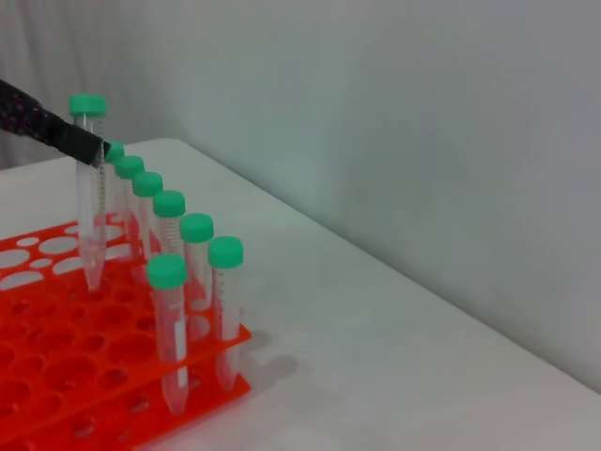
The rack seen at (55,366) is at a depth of 0.352 m.
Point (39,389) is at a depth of 0.335 m.
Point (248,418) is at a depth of 0.393 m.
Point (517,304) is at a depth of 0.471 m.
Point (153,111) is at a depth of 0.879 m.
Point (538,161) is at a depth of 0.418 m.
